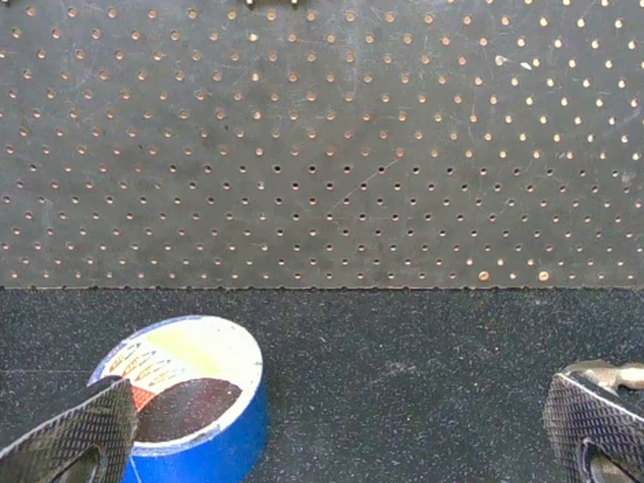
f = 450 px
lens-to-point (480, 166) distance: 33cm
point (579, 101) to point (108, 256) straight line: 37cm
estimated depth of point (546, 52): 29cm
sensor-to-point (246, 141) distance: 32cm
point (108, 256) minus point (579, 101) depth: 6cm
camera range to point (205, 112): 32cm
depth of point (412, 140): 32cm
